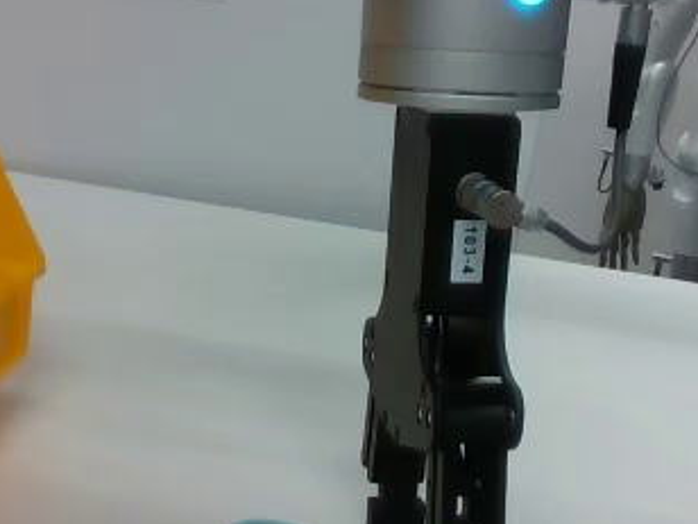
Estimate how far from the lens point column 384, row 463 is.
413 millimeters
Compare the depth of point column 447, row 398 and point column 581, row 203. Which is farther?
point column 581, row 203
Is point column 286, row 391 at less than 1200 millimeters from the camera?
yep
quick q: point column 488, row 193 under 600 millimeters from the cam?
yep
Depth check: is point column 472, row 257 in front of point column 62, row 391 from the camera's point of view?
yep
